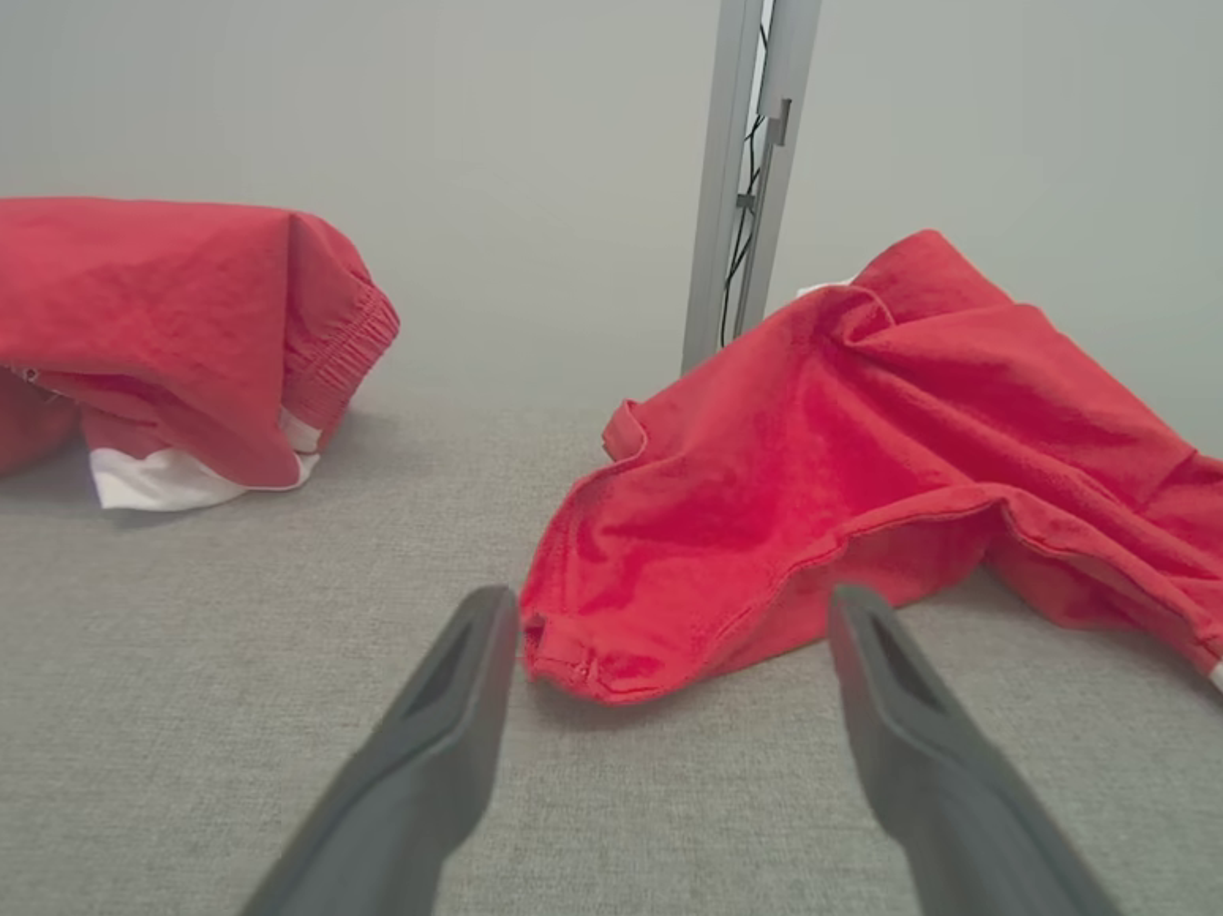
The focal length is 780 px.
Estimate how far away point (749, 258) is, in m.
0.685
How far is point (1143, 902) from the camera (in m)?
0.194
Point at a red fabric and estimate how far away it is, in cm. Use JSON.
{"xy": [141, 322], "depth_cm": 25.3}
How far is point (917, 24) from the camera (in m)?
0.583
